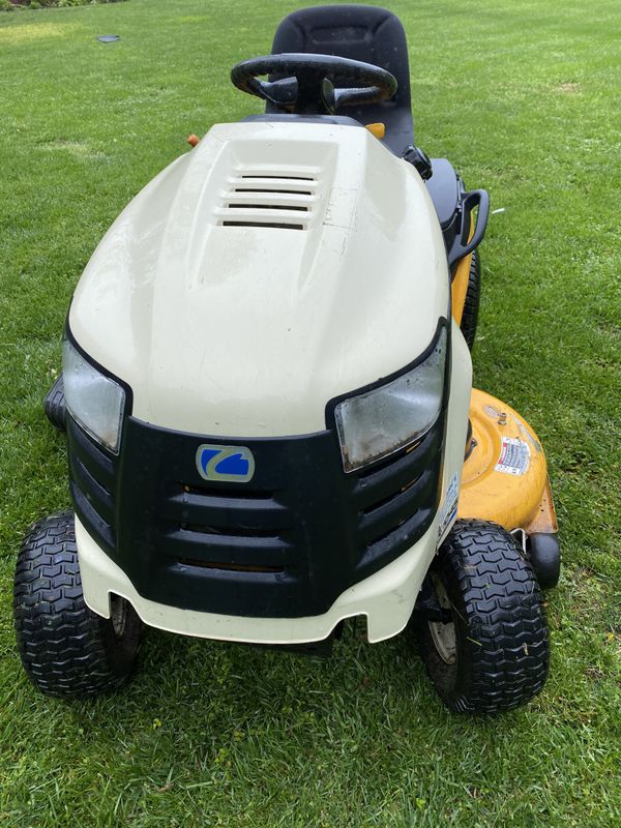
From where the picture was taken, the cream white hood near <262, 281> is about 151.2 centimeters away.
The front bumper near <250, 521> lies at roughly 146.5 centimeters from the camera.
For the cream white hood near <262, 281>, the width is 52.1 centimeters.
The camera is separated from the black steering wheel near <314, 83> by 207.5 centimeters.
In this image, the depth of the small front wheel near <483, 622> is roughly 173.3 centimeters.
